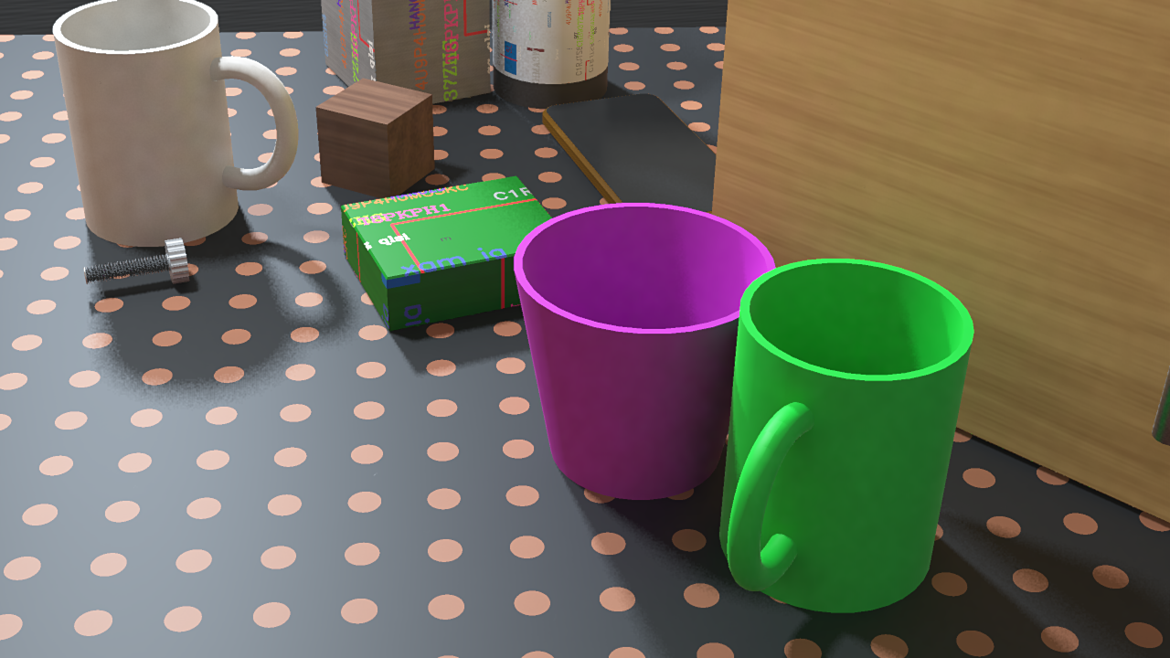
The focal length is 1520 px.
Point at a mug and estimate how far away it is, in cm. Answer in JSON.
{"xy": [160, 120], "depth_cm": 66.3}
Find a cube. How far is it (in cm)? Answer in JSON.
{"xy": [376, 138], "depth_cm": 72.2}
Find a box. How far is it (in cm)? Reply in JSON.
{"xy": [441, 249], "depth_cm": 64.3}
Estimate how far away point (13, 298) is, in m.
0.65
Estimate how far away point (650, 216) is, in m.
0.57
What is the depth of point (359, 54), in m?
0.82
